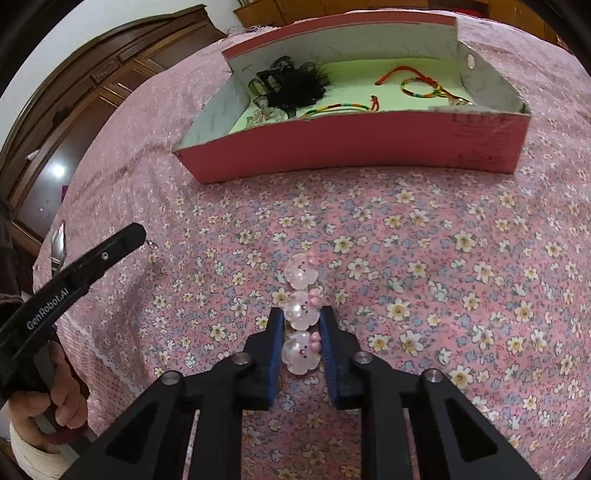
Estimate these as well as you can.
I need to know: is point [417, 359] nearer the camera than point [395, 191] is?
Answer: Yes.
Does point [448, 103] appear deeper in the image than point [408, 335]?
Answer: Yes.
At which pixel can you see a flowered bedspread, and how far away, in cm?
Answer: [432, 257], 10.5 cm
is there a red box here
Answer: Yes.
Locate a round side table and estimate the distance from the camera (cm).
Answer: There isn't a round side table in this view.
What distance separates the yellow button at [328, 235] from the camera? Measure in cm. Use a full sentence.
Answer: I can't see the yellow button here.
